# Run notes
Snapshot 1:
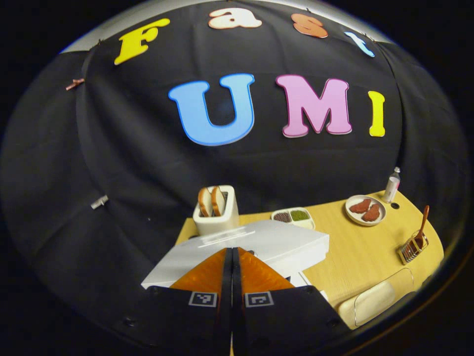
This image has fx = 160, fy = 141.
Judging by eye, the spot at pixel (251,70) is 45.3 cm from the camera.
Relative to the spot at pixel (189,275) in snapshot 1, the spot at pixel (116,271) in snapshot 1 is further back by 42.2 cm.
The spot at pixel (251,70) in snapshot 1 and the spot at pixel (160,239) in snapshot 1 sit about 102.9 cm from each other.
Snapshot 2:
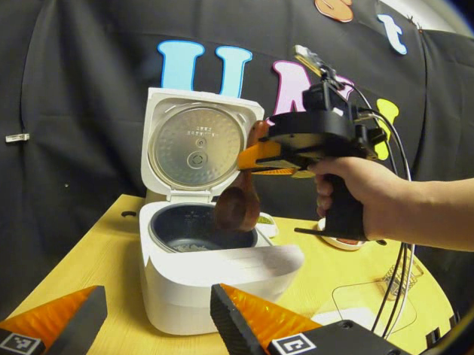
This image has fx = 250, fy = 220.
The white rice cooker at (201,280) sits 25.8 cm from the camera.
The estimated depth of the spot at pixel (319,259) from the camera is 68.1 cm.
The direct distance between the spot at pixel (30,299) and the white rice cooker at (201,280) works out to 32.1 cm.
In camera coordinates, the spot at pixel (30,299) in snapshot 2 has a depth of 24.9 cm.
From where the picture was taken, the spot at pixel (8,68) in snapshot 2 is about 45.2 cm away.
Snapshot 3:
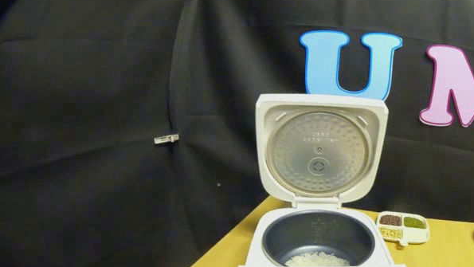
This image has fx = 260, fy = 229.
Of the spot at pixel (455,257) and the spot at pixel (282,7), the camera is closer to the spot at pixel (455,257).
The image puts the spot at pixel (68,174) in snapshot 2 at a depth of 74.5 cm.
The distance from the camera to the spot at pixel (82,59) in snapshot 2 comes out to 63.0 cm.
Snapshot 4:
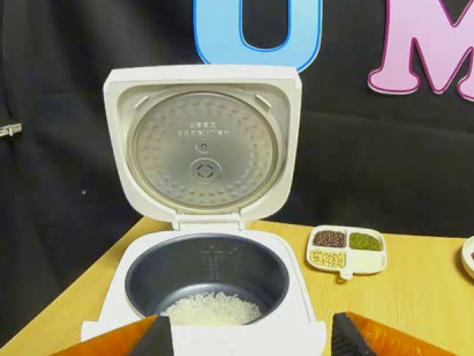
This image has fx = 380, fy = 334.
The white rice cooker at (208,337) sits 30.3 cm from the camera.
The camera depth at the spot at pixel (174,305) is 51.4 cm.
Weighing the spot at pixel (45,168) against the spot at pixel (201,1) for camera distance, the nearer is the spot at pixel (201,1).
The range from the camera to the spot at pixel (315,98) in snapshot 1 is 50.0 cm.
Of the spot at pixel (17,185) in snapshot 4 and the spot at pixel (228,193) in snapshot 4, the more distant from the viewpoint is the spot at pixel (17,185) in snapshot 4.
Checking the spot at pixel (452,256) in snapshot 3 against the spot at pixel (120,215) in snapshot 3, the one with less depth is the spot at pixel (452,256) in snapshot 3.
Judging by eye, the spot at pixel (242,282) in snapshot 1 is 8.3 cm from the camera.
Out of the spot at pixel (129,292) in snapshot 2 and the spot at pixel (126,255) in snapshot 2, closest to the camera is the spot at pixel (129,292) in snapshot 2.
